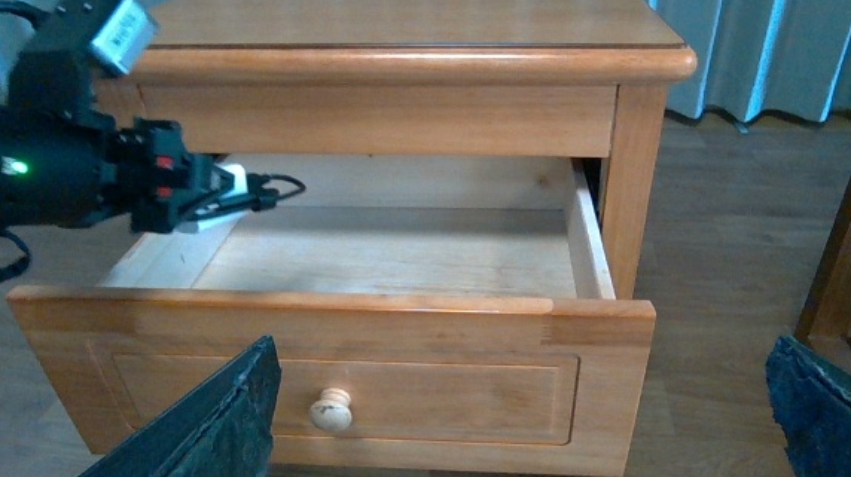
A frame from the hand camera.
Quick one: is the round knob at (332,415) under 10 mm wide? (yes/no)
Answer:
No.
